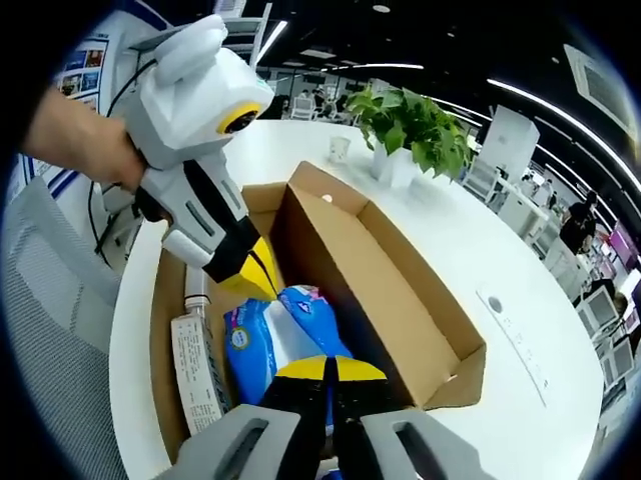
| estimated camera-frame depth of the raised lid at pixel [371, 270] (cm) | 21.9 |
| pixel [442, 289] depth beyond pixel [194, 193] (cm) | 13.0 |
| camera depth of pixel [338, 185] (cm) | 31.7 |
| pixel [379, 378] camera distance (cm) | 7.9 |
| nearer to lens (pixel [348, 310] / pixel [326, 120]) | pixel [348, 310] |
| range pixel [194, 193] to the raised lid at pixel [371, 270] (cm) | 17.8 |
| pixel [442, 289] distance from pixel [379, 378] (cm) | 20.6 |
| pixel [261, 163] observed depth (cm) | 55.3 |
